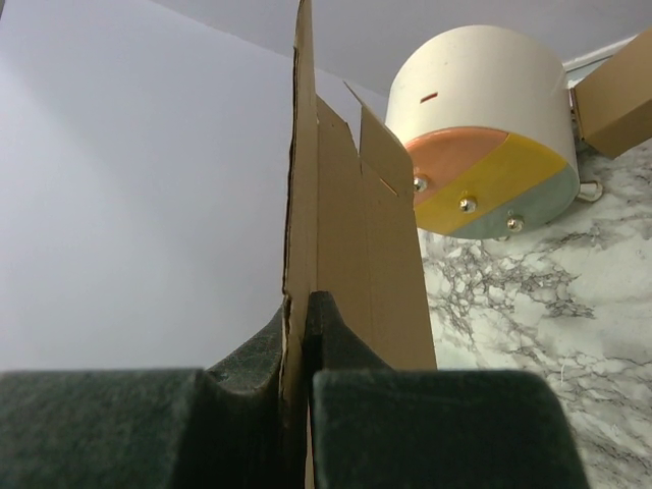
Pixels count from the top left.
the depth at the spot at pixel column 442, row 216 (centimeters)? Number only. 56.0
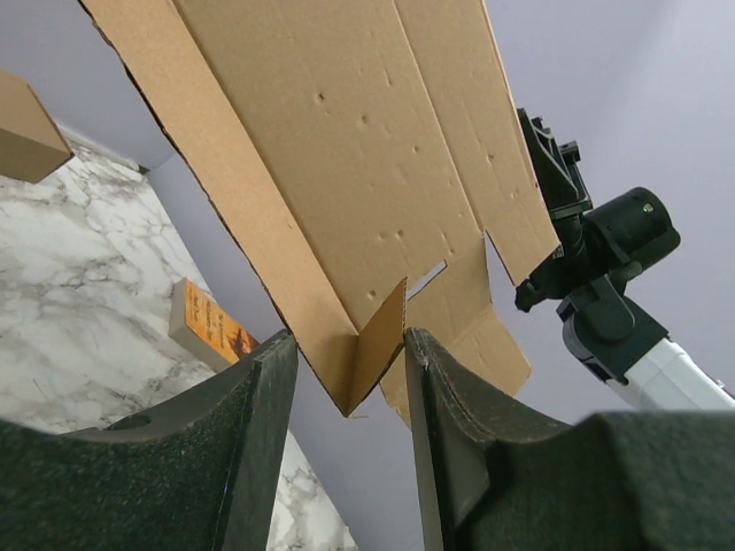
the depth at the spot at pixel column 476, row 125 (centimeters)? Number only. 21.8
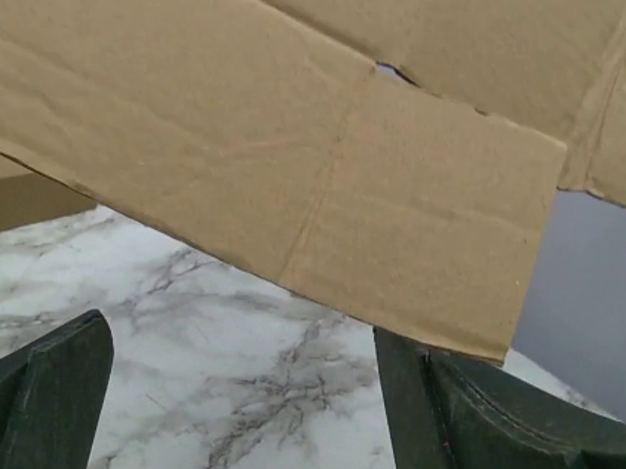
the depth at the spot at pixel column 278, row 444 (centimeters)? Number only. 37.9
